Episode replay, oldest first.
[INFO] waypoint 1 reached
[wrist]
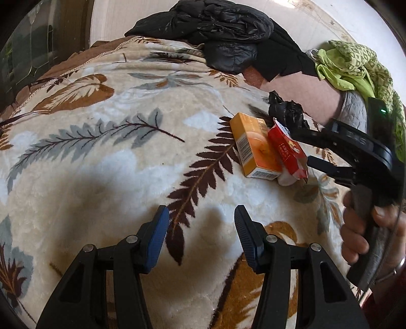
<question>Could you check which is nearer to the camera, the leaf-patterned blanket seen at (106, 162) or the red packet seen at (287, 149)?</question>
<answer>the leaf-patterned blanket</answer>
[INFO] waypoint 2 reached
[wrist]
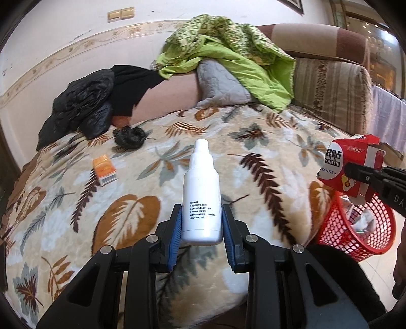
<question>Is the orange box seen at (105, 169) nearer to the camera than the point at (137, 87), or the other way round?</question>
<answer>the orange box seen at (105, 169)</answer>
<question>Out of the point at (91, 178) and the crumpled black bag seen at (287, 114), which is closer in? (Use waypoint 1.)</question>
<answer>the point at (91, 178)</answer>
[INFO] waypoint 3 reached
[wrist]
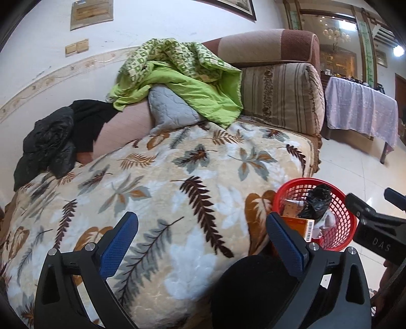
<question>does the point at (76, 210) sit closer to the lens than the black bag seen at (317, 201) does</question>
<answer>no</answer>
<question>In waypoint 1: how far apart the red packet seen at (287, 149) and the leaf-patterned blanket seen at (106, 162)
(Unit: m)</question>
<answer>0.204m</answer>
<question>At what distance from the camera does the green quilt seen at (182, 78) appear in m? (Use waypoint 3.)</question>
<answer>0.730m</answer>
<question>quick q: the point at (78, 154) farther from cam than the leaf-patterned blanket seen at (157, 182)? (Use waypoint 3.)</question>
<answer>yes</answer>
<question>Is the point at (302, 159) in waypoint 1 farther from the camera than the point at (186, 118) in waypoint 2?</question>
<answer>no</answer>
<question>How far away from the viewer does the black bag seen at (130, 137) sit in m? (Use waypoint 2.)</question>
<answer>0.391m</answer>
